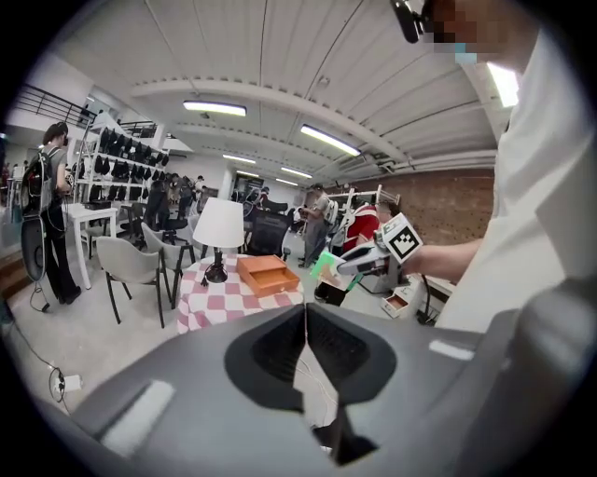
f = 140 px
[request] Please determine how far apart pixel (414, 131) and pixel (334, 262) are. In feet, please. Answer in a sentence.
[reply] The distance from pixel (414, 131) to pixel (334, 262) is 9.4 feet.
[request] Estimate how far from the lens pixel (408, 265) is. In feet, please. Answer in a sentence.
[reply] The camera is separated from pixel (408, 265) by 0.9 feet.
[request] How far off is pixel (407, 303) from whoever took this picture? In feet, please. Answer in a sentence.
[reply] From the lens, pixel (407, 303) is about 5.5 feet away.
[request] Let me know how far beyond pixel (248, 259) pixel (310, 169) sits along the viewing direction. In feet, please. Answer in a sentence.
[reply] Pixel (310, 169) is farther from the camera than pixel (248, 259) by 13.8 feet.
[request] How do pixel (288, 222) and pixel (334, 262) compare, which is closer to the camera? Answer in a sentence.
[reply] Out of pixel (288, 222) and pixel (334, 262), closest to the camera is pixel (334, 262).
